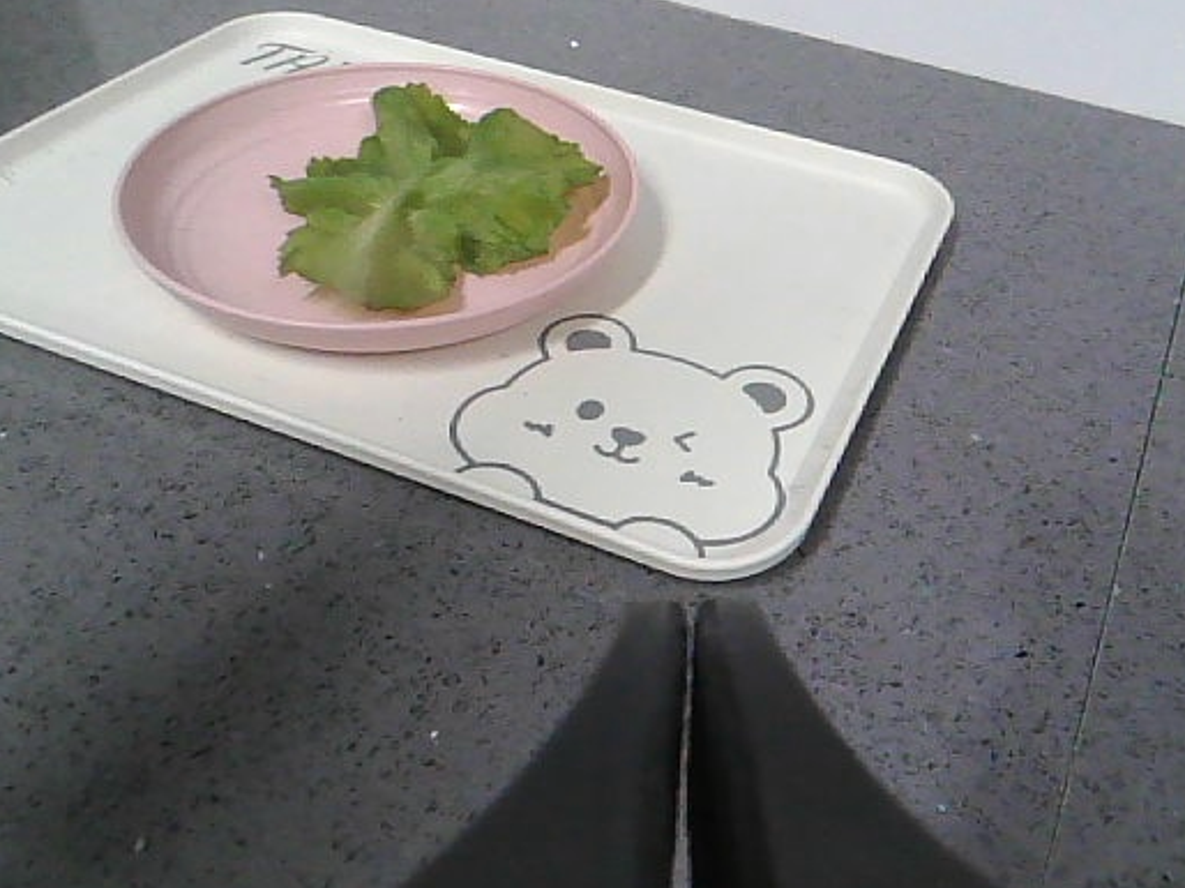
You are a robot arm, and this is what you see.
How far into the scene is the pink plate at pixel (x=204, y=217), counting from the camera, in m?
0.456 metres

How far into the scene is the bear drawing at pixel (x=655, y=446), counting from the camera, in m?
0.386 metres

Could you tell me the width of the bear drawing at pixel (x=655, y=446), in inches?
4.1 inches

